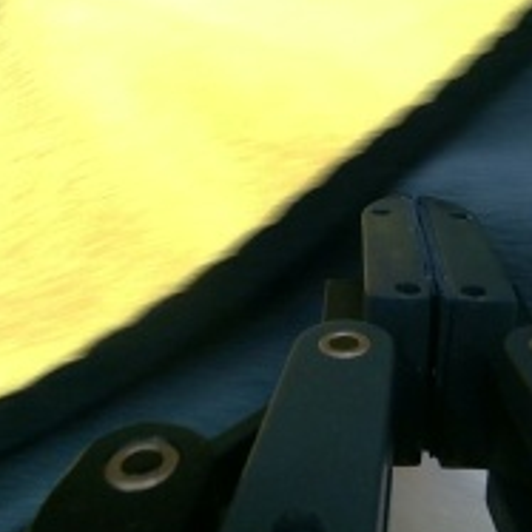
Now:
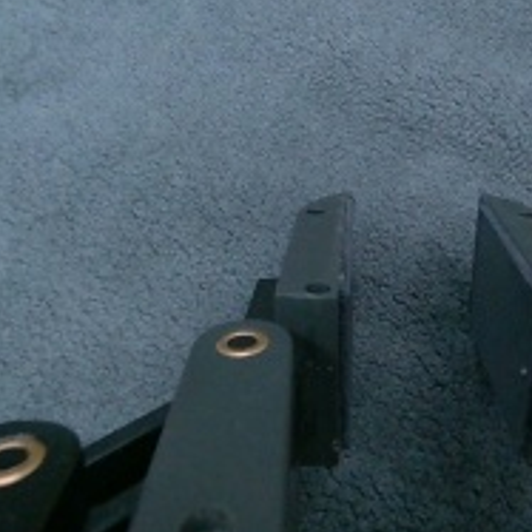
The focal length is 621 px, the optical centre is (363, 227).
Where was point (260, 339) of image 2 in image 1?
on the gripper
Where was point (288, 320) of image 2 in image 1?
on the gripper
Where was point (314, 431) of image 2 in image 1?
on the gripper
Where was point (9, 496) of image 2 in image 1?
on the gripper
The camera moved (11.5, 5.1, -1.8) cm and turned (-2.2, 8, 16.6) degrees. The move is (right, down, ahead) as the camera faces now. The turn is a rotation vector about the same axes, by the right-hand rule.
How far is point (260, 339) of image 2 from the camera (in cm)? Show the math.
Same point in image 1: it moves with the camera, so can't triangulate
Estimated depth ≈ 7.1 cm
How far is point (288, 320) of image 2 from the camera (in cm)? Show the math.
Same point in image 1: it moves with the camera, so can't triangulate
Estimated depth ≈ 7.5 cm
